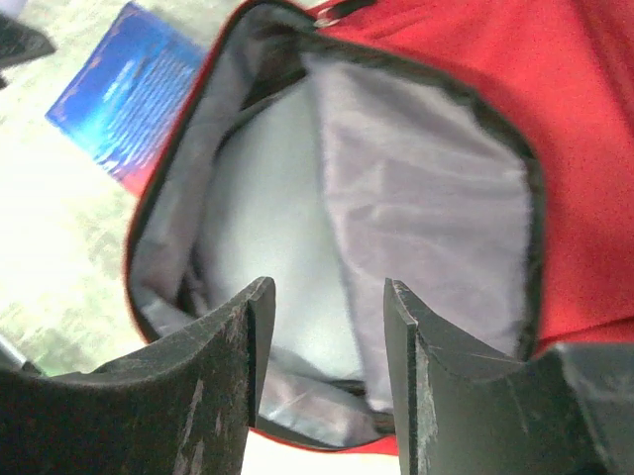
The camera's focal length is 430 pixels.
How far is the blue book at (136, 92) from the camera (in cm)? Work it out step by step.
Actual size ≈ 14.4 cm
Edges: (91, 155), (179, 33)
Apparent size = sqrt((179 - 91)^2 + (155 - 33)^2) = 150 px
Depth = focal length * actual size / apparent size = 430 * 14.4 / 150 = 41.3 cm
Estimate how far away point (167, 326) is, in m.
0.311
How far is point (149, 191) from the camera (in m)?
0.299
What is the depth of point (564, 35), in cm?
28.6
